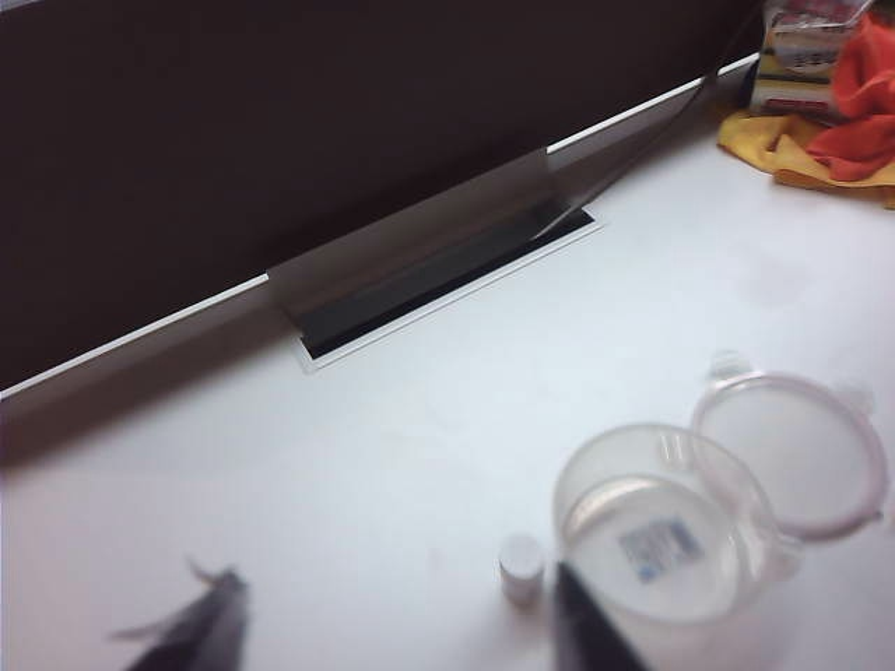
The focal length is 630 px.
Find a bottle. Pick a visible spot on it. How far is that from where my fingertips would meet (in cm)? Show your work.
Where the fingertips would meet: at (397, 591), depth ≈ 9.5 cm
Bottle: at (522, 566), depth ≈ 44.9 cm
Ahead = object depth - fingertip depth = 44.9 - 9.5 = 35.4 cm
Right of the fingertips ≈ 5.4 cm
Down from the fingertips ≈ 12.4 cm
Total distance = √(ahead² + right² + down²) = √(35.4² + 5.4² + 12.4²) = 37.9 cm
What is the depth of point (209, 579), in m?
0.529
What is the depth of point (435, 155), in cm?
71.6
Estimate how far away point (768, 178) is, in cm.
78.6
